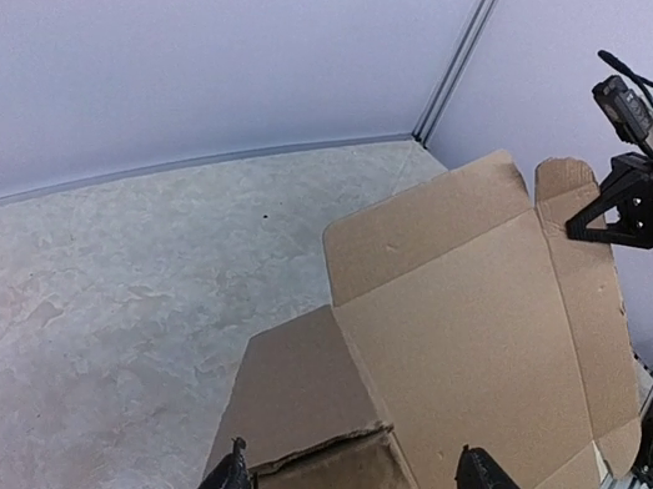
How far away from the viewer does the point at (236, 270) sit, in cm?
The camera is 52.8 cm from the point at (236, 270).
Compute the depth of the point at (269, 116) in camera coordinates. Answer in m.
About 0.722 m from the camera.
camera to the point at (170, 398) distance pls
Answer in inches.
That's 15.2 in.
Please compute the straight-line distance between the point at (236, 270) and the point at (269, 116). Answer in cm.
They're about 31.4 cm apart.
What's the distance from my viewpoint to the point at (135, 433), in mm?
That's 349 mm.
